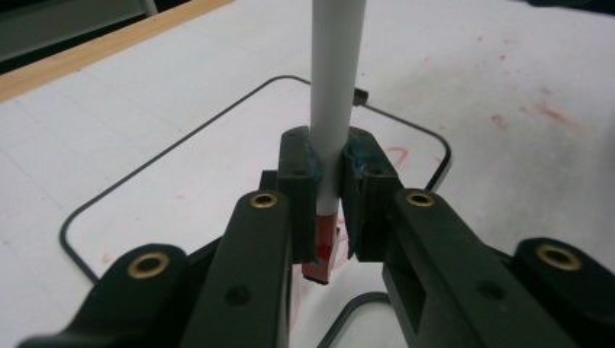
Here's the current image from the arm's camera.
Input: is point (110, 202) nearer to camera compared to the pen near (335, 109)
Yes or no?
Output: No
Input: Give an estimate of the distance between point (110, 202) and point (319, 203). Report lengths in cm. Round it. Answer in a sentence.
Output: The real-world distance between point (110, 202) and point (319, 203) is approximately 15 centimetres.
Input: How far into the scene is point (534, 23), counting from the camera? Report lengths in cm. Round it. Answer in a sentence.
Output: Looking through the camera, point (534, 23) is about 35 centimetres away.
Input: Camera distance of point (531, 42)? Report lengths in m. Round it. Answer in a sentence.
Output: From the lens, point (531, 42) is about 0.32 metres away.
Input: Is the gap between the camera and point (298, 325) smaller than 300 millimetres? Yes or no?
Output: Yes
